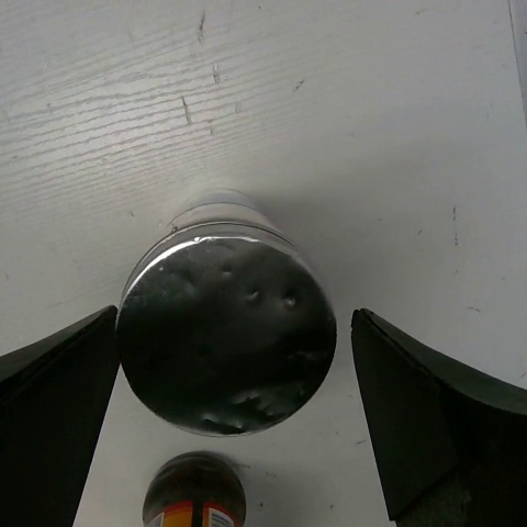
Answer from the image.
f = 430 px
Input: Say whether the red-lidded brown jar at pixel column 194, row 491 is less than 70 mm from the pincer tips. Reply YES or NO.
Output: NO
